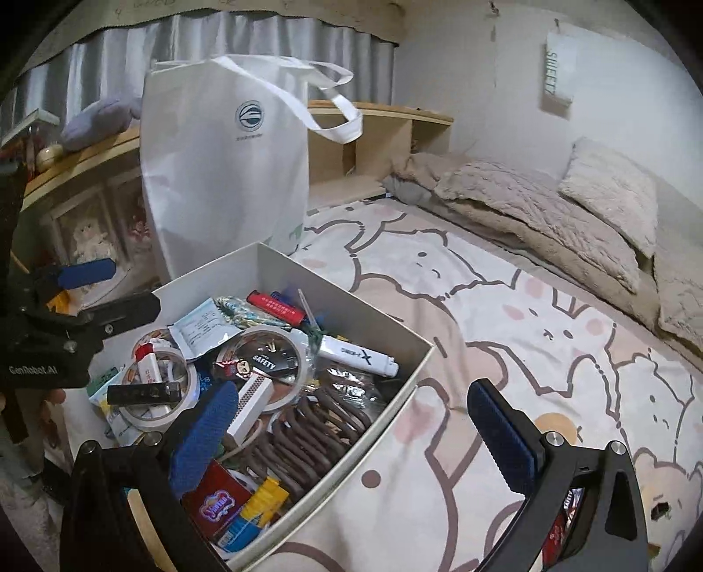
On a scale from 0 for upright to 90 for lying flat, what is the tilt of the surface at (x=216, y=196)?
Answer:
Roughly 3°
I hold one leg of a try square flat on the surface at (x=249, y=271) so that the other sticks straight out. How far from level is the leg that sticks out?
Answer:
Roughly 0°
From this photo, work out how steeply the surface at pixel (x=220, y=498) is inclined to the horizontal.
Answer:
Roughly 27°
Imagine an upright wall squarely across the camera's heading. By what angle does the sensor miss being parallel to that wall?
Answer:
Roughly 38°
